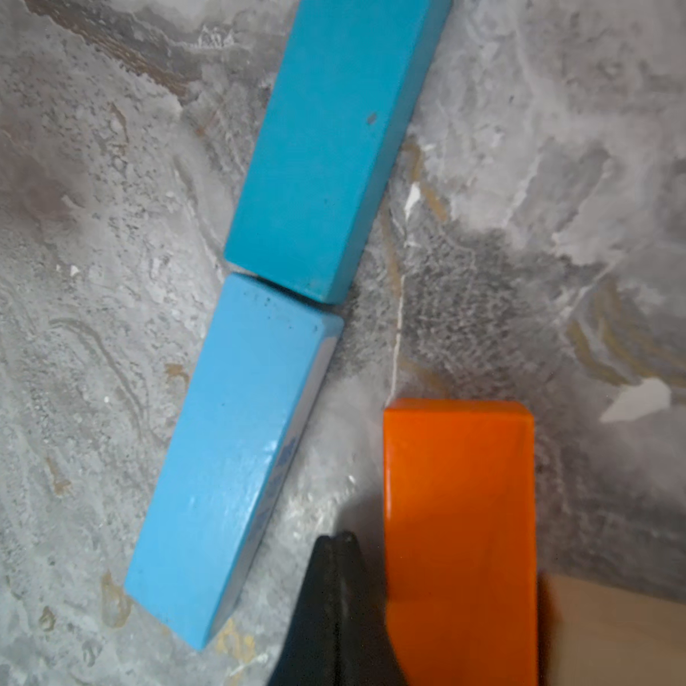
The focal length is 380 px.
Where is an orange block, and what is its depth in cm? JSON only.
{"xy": [446, 573], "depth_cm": 7.2}
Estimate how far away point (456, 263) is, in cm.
8.9
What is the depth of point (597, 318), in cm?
8.0
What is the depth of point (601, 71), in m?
0.079
